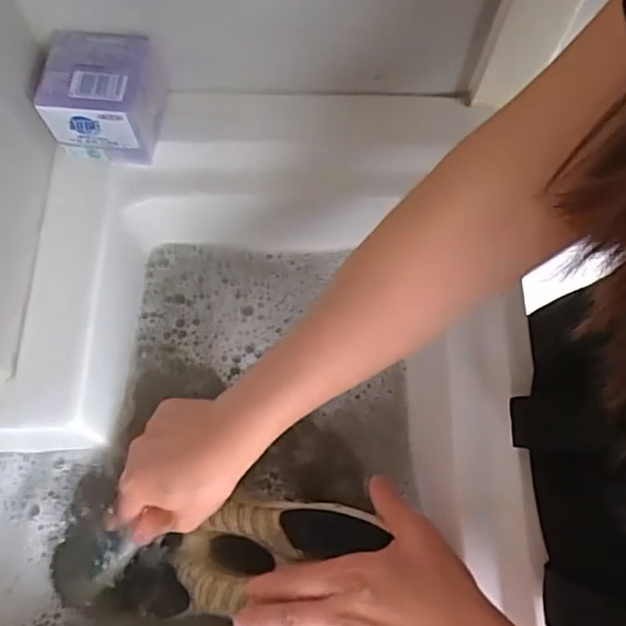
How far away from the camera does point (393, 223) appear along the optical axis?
34.8 centimetres

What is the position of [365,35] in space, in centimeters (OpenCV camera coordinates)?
(4.2, -22.0, 47.3)

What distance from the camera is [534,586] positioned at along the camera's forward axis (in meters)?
0.389

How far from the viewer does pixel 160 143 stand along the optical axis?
50.4 centimetres

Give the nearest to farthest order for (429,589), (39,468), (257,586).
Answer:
(429,589) → (257,586) → (39,468)

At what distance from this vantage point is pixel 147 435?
45.5cm

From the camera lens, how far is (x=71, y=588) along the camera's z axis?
45.6 cm

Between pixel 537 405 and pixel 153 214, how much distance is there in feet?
1.115

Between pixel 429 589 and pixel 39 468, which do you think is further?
pixel 39 468

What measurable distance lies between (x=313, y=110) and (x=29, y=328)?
290 millimetres

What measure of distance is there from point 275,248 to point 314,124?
0.118 m

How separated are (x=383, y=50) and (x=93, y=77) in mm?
227

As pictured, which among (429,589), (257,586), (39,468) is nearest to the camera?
(429,589)

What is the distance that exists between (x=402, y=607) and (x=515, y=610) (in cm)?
8.5

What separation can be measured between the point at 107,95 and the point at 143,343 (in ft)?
0.656

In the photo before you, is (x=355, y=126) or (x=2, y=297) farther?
(x=355, y=126)

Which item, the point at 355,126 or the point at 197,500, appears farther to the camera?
the point at 355,126

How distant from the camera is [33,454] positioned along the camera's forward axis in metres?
0.473

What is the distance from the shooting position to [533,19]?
430 mm

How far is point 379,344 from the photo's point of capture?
36.9 centimetres

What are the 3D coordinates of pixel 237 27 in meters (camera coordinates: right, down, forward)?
(-0.058, -0.220, 0.461)

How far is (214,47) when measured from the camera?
1.558ft

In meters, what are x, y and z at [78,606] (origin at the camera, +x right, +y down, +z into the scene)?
(-0.177, 0.222, 0.453)
